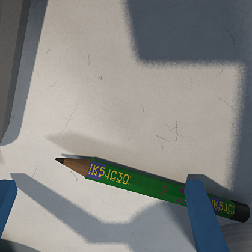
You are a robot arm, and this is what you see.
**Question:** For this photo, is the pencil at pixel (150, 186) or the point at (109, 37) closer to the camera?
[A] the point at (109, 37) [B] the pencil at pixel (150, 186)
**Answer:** A

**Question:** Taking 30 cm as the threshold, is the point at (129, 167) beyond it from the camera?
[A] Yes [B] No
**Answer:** B

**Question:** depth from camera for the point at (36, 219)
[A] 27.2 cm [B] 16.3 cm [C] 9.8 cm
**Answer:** B

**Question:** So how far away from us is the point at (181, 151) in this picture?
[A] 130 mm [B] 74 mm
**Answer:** A

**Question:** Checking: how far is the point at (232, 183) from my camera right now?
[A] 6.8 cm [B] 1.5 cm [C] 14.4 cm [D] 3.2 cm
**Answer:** C

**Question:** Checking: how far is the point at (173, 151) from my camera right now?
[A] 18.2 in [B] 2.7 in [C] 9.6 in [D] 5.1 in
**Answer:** D

